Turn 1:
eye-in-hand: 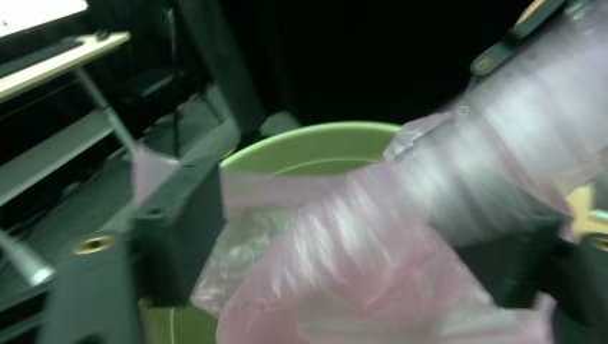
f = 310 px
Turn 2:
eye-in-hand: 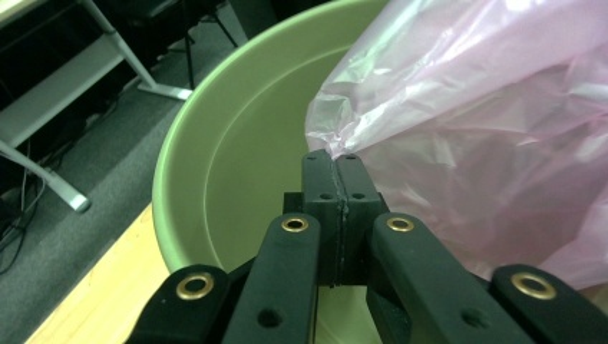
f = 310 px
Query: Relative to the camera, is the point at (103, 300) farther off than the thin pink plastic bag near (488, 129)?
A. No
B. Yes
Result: B. Yes
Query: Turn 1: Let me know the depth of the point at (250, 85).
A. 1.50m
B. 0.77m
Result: A. 1.50m
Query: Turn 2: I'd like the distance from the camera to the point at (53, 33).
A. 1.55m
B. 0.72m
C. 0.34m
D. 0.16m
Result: A. 1.55m
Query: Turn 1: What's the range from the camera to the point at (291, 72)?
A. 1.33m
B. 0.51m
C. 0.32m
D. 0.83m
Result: A. 1.33m
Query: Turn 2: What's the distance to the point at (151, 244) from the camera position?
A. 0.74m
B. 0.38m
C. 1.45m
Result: B. 0.38m
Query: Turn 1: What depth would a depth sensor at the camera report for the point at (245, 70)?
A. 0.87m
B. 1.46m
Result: B. 1.46m
